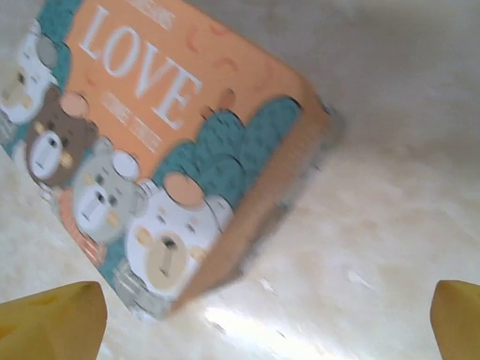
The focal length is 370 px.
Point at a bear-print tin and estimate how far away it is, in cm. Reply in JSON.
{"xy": [165, 135], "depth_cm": 16.5}
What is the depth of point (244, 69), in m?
0.150
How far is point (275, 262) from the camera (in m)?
0.215
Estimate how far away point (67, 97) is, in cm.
19.6
